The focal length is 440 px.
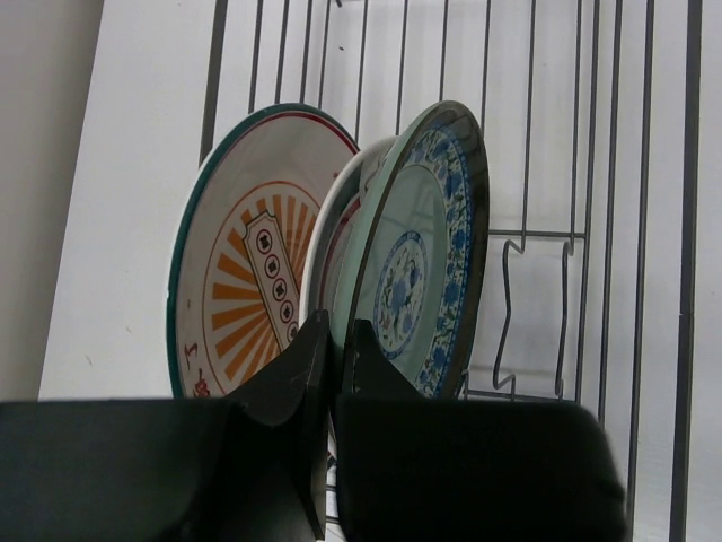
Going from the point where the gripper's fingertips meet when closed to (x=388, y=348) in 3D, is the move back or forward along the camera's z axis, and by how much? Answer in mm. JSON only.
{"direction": "forward", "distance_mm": 40}

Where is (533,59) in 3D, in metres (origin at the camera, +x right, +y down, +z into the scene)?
(0.127, -0.160, 0.326)

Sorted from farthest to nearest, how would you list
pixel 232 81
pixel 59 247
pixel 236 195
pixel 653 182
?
pixel 59 247 → pixel 232 81 → pixel 653 182 → pixel 236 195

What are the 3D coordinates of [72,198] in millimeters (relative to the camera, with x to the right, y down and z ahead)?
(-264, -70, 402)

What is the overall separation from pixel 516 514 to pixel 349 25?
0.395m

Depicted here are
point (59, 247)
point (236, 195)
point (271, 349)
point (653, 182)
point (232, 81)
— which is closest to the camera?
point (236, 195)

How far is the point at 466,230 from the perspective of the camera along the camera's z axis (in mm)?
226

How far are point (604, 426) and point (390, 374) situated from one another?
0.899 feet

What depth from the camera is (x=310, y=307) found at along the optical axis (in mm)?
170

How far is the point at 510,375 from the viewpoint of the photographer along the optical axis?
31.4 centimetres

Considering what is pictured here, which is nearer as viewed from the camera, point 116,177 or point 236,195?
point 236,195

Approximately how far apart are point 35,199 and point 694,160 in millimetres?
529

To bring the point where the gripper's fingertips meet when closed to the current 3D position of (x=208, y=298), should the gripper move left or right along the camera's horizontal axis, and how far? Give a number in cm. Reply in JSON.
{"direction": "left", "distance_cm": 5.8}

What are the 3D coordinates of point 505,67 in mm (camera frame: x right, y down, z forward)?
(109, -155, 329)

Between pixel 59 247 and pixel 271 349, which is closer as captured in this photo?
pixel 271 349

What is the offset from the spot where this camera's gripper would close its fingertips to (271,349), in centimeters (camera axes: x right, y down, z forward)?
(-4.0, 2.1, 7.7)

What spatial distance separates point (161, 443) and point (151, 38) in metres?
0.463

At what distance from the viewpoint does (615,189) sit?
1.009 ft

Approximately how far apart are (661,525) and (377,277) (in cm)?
27.8

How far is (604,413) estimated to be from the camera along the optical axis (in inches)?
11.78

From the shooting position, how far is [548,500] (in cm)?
3.0

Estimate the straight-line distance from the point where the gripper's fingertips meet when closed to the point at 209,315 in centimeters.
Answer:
6.8

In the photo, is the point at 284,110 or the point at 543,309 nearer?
the point at 284,110

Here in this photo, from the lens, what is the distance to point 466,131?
7.51 inches

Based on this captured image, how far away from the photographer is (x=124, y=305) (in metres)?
0.383

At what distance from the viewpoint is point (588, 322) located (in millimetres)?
306

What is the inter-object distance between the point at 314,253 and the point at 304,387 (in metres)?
0.091
